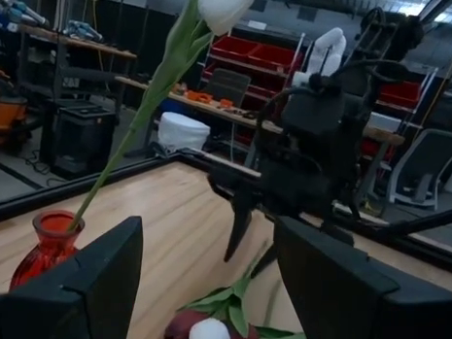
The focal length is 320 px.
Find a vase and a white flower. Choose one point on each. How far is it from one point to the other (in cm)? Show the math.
Vase: at (54, 249), depth ~ 23.3 cm
White flower: at (207, 328), depth ~ 27.6 cm
Offset across the image ~ 14.1 cm
Depth offset = 27.6 - 23.3 = 4.3 cm
Straight-line distance = sqrt(offset across the image**2 + depth offset**2) = sqrt(14.1**2 + 4.3**2) = 14.7 cm
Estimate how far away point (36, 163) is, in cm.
259.5
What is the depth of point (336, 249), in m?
0.079
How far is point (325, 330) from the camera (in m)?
0.076
